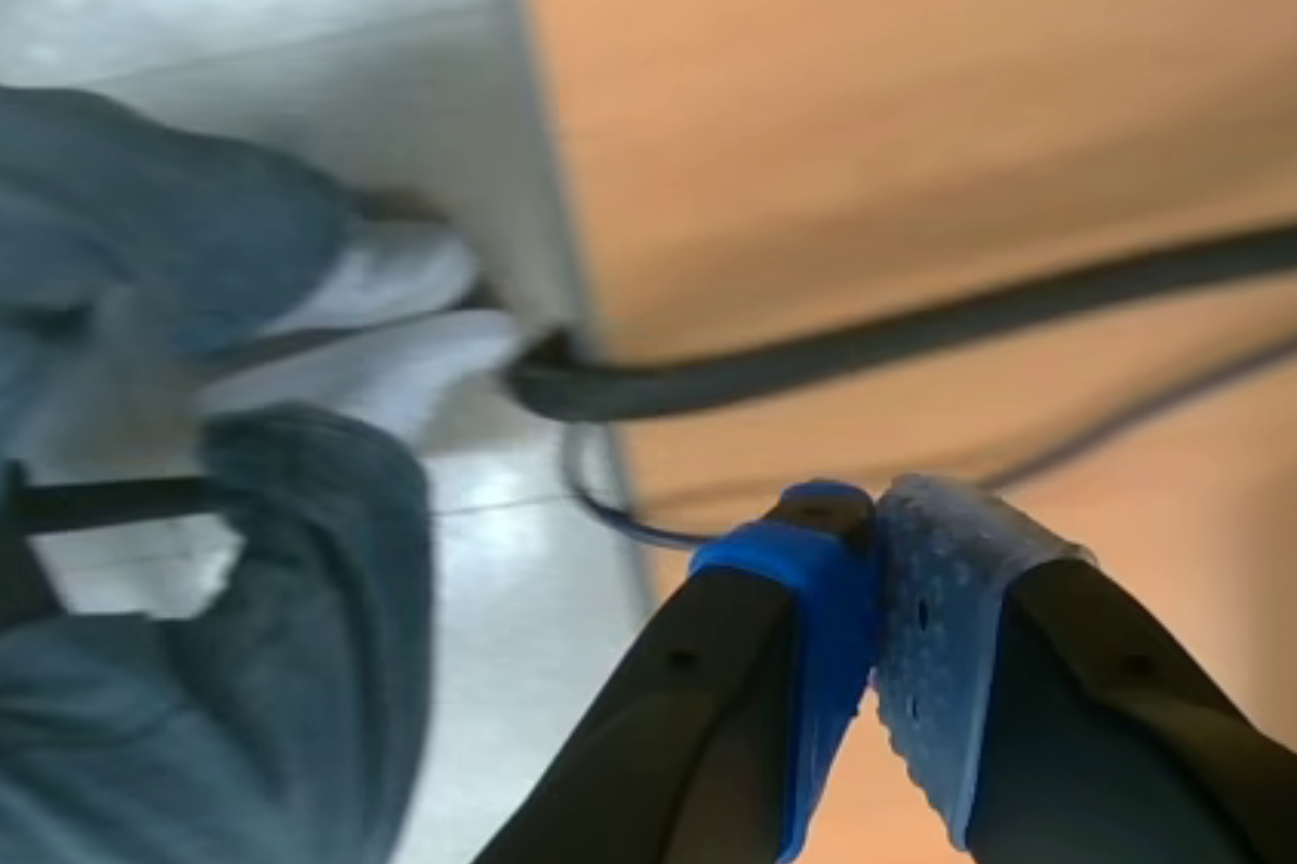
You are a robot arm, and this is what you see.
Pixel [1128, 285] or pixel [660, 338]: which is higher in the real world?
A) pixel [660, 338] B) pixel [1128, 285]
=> B
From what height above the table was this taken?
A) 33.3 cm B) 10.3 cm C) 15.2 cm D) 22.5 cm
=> A
